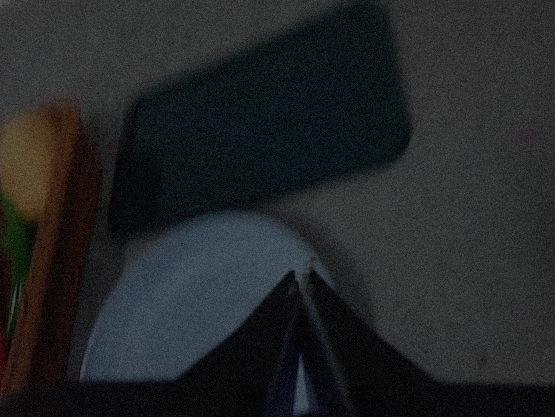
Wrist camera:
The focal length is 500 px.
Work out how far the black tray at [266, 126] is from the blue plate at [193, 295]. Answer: 13.9 cm
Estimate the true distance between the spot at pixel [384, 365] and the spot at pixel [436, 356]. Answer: 20.2 cm
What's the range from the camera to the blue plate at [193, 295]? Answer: 37.4 cm
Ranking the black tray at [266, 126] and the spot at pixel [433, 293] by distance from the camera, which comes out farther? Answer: The black tray at [266, 126]
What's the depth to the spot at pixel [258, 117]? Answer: 40.1 cm
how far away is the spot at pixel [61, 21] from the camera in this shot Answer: 67.2 cm
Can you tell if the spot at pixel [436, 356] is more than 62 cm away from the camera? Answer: No
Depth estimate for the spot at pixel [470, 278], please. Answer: 27.4 cm
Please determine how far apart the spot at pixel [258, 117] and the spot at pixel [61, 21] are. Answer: 41.9 cm
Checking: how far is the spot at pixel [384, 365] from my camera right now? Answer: 8.5 cm
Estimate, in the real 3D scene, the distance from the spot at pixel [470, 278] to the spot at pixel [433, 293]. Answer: 2.2 cm
